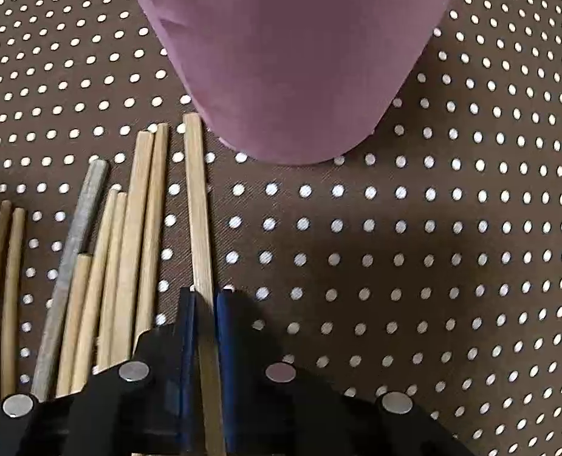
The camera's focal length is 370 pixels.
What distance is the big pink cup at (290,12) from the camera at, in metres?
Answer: around 0.058 m
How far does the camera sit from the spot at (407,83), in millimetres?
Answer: around 142 mm
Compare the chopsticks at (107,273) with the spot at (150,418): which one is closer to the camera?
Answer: the spot at (150,418)
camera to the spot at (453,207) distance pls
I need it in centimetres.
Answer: around 13.7 cm
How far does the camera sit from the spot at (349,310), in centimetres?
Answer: around 13.3 cm
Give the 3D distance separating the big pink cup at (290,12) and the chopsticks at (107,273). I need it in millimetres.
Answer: around 113 mm
